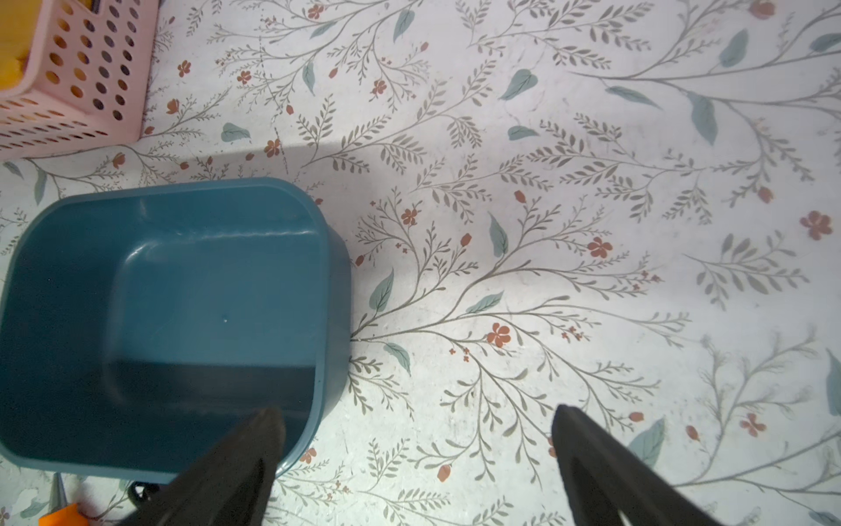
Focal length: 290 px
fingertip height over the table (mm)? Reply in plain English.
The tips are 121 mm up.
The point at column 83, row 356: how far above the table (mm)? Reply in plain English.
Its height is 21 mm.
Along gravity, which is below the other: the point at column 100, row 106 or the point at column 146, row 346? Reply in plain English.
The point at column 146, row 346 is lower.
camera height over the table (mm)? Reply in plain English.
The camera is at 222 mm.
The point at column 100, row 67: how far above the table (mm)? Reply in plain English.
Its height is 43 mm.
